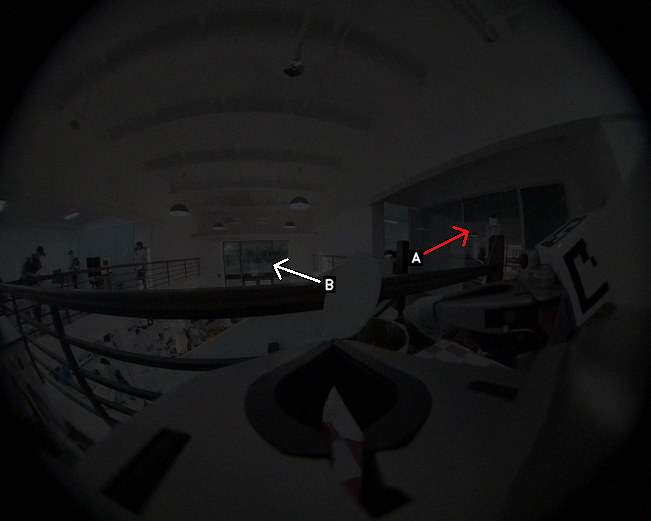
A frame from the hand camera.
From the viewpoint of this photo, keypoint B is 19.0 ft away.
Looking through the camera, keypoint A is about 8.6 ft away.
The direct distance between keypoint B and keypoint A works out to 19.9 ft.
